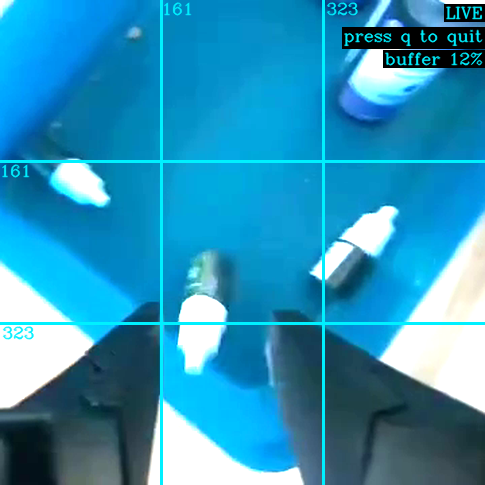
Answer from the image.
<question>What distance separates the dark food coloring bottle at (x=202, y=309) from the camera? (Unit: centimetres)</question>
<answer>18.9</answer>
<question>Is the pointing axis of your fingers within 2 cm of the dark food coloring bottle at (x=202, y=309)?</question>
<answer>no</answer>
